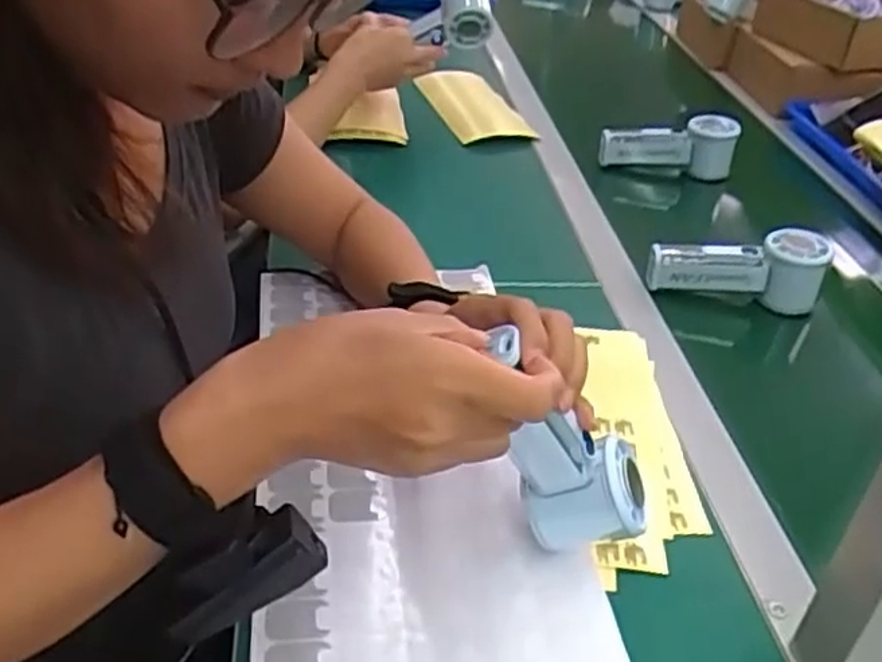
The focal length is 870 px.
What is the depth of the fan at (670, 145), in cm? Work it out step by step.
Edges: (602, 131), (735, 150)
Physical size ≈ 15.6 cm
Size in pixels = √((735 − 602)² + (150 − 131)²) = 134 px
Depth = focal length × physical size ÷ size in pixels = 870 × 15.6 ÷ 134 = 101.3 cm
